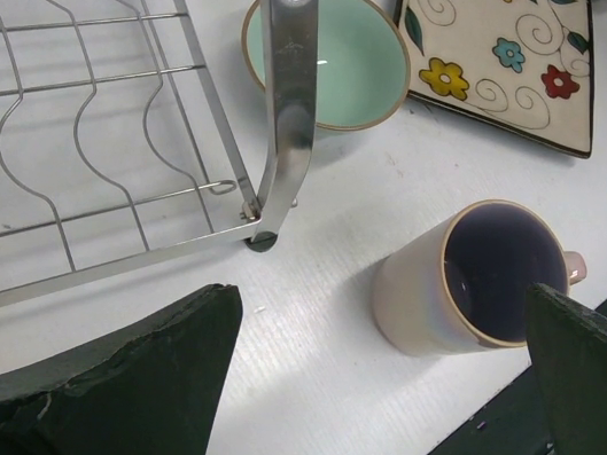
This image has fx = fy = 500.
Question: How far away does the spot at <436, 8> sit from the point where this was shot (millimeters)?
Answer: It's roughly 451 mm from the lens.

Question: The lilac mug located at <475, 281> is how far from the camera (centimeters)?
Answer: Maybe 35.4 cm.

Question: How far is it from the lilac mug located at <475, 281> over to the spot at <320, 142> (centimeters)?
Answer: Close to 16.2 cm.

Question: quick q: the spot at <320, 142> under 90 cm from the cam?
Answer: yes

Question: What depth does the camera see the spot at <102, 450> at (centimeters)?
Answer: Estimated at 8.6 cm.

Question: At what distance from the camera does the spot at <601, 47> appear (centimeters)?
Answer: Somewhere near 50.4 cm.

